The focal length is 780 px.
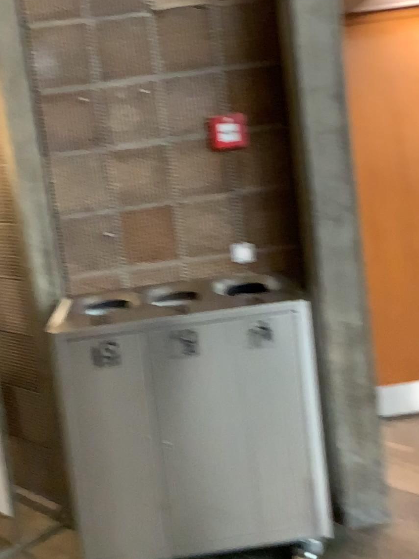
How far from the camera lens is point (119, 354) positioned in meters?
2.69

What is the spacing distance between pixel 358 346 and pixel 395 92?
4.95 feet

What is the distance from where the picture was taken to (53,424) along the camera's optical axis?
320 centimetres

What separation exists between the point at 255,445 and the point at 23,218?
1.28 m

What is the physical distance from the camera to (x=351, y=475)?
3.11 metres

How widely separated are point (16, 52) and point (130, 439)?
1560 mm

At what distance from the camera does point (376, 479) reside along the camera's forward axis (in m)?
3.17

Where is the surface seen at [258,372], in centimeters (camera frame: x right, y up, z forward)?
(17, -33, 275)

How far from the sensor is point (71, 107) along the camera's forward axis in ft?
10.2

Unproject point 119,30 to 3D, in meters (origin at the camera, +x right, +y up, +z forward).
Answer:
(-0.36, 1.00, 3.05)

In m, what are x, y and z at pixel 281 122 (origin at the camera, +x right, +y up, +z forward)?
(0.30, 0.65, 3.17)

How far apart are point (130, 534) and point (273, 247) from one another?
4.12 feet

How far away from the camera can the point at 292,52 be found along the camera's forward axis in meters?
2.80

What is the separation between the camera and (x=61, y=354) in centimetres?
267

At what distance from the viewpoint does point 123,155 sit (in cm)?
315

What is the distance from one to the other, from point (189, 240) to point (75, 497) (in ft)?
3.64

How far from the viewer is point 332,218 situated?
2914 mm
